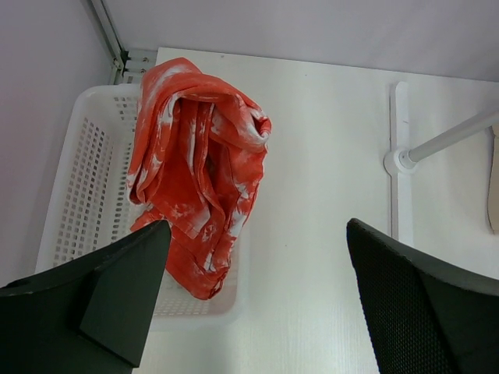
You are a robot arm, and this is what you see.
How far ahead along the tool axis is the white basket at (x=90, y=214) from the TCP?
19 cm or so.
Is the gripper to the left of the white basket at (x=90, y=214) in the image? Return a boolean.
False
